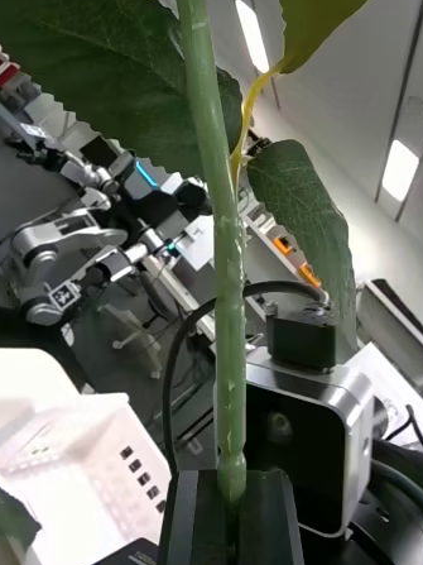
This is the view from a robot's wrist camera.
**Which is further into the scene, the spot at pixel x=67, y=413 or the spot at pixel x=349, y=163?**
The spot at pixel x=349, y=163

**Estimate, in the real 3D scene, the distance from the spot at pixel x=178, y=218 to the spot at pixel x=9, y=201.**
2.52 m

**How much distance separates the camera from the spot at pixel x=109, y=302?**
4.13 m

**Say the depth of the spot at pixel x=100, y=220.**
2.21 m

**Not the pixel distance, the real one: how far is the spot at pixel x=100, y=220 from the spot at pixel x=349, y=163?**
4.30 m

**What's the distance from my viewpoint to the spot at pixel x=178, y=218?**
2.18 m

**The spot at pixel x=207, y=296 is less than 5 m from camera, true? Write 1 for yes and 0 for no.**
1

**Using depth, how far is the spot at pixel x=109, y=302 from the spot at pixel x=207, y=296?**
1.27 m

